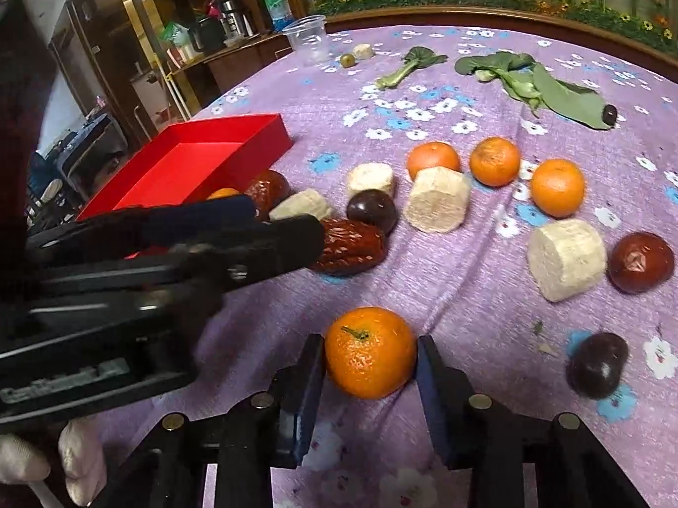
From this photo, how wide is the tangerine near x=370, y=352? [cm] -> That'd be about 3.4 centimeters.
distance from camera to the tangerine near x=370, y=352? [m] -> 0.103 meters or so.
